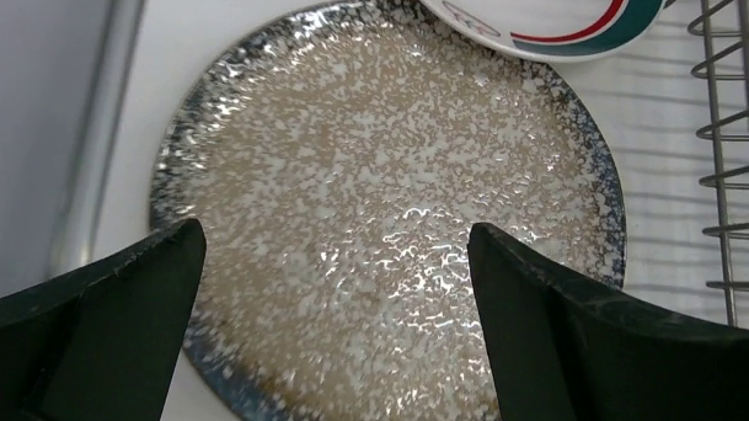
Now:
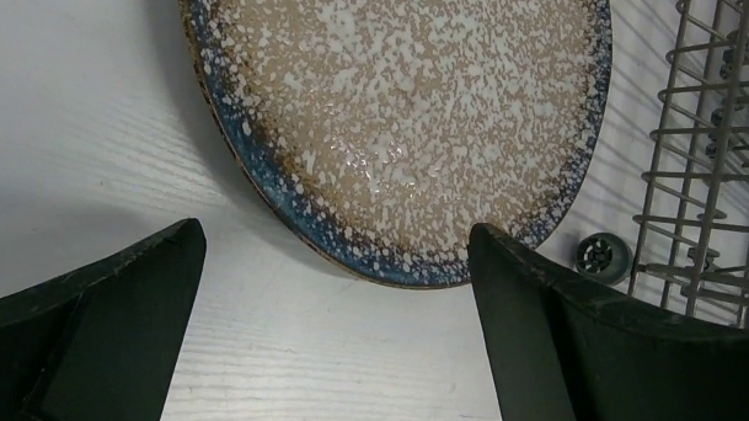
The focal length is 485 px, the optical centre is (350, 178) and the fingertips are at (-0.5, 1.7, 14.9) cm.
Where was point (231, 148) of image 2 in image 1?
[215, 393]
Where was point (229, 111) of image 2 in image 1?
[210, 366]
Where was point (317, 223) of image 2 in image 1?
out of view
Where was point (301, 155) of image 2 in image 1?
[281, 376]
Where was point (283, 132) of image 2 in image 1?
[263, 362]
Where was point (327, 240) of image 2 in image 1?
out of view
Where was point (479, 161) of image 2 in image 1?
[471, 326]
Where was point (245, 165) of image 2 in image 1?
[226, 402]
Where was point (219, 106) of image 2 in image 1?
[200, 366]
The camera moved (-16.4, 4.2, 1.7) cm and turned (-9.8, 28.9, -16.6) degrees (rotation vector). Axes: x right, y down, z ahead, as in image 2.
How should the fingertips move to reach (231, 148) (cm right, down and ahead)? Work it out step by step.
In image 1: (215, 393)
Lens distortion: small
Corrected for the turn = (215, 393) rotated by (9.8, -28.9, 16.6) degrees = (-172, 256)
Parallax in x = -172 − 231 = -403 px
Pixels from centre = -172 − 350 = -522 px
Depth = (focal length × move right − pixels from centre × move ahead) ÷ parallax = (485 × (-16.4) − (-522) × 1.7) ÷ (-403) = (-7954 − (-887.4)) ÷ (-403) = -7066.6 ÷ (-403) = 17.5 cm
Right of the camera = (x − centre x) × depth ÷ focal length = (231 − 350) × 17.5 ÷ 485 = -4.3 cm
Down from the camera = (y − centre y) × depth ÷ focal length = (148 − 178) × 17.5 ÷ 485 = -1.1 cm
Offset = (right, down, depth) − fingertips = (-4.3, -1.1, 17.5) − (-0.5, 1.7, 14.9) = (-3.8, -2.8, 2.6) cm
Would the fingertips close on that exact spot? no
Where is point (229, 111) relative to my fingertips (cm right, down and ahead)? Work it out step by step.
In image 1: (210, 366)
Lens distortion: small
Corrected for the turn = (210, 366) rotated by (9.8, -28.9, 16.6) degrees = (-173, 222)
Parallax in x = -173 − 229 = -402 px
Pixels from centre = -173 − 350 = -523 px
Depth = (focal length × move right − pixels from centre × move ahead) ÷ parallax = (485 × (-16.4) − (-523) × 1.7) ÷ (-402) = (-7954 − (-889.1)) ÷ (-402) = -7064.9 ÷ (-402) = 17.6 cm
Right of the camera = (x − centre x) × depth ÷ focal length = (229 − 350) × 17.6 ÷ 485 = -4.4 cm
Down from the camera = (y − centre y) × depth ÷ focal length = (111 − 178) × 17.6 ÷ 485 = -2.4 cm
Offset = (right, down, depth) − fingertips = (-4.4, -2.4, 17.6) − (-0.5, 1.7, 14.9) = (-3.9, -4.1, 2.7) cm
Would the fingertips close on that exact spot? no
